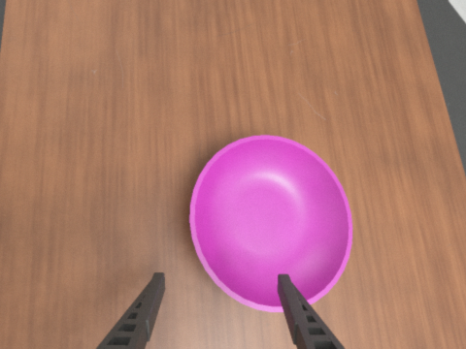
- Should the TCP slide left or right to align with the bowl at (270, 221)? Return JSON.
- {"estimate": "right"}
- What is the remaining forward travel for the fingers to reach the spot at (318, 231) in millimetres? Return JSON.
- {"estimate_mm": 61}
- In which direction and by how much should the end effector translate sideways to align with the spot at (385, 57) in millimetres? Return JSON. Positive means right.
- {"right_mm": 160}
